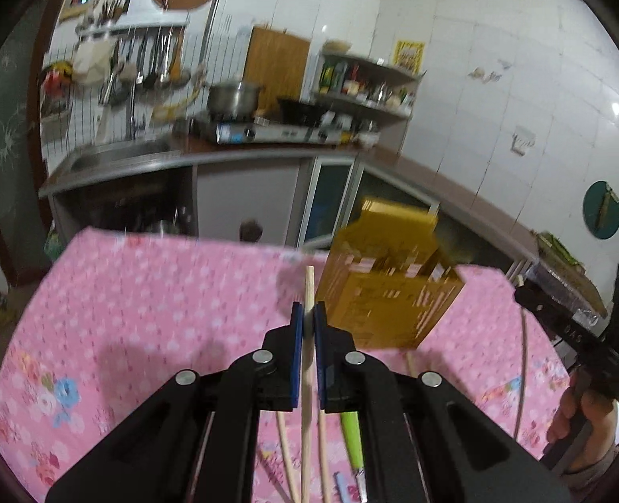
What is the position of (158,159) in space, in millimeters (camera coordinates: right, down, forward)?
(-521, -315, 692)

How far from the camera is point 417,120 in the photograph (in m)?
1.497

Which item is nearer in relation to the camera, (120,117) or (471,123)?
(120,117)

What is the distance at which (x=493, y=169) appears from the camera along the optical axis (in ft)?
3.910

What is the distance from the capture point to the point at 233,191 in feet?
3.405

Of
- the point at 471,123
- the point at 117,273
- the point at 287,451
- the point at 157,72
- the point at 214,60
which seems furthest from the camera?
the point at 471,123

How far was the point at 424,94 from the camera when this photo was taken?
4.510 ft

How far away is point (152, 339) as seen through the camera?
236 mm

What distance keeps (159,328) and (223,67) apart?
1425 millimetres

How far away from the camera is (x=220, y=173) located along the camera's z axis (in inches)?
37.02

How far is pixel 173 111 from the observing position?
100.6 centimetres

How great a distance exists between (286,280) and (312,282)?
0.798 ft

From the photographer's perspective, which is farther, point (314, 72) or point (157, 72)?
point (314, 72)

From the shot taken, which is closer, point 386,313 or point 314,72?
point 386,313

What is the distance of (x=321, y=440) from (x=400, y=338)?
0.532ft

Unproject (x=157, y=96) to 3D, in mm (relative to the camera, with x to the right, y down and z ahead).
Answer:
(-789, -803, 913)

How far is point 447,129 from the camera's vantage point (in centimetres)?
135.6

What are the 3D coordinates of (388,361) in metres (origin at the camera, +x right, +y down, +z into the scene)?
(0.104, 0.144, 0.289)

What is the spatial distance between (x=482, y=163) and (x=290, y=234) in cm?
134.2

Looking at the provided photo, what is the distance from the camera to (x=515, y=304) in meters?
0.450

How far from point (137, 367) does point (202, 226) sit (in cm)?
89.4

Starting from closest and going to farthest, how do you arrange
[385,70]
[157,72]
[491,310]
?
[491,310]
[157,72]
[385,70]

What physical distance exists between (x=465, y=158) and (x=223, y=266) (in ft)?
5.413
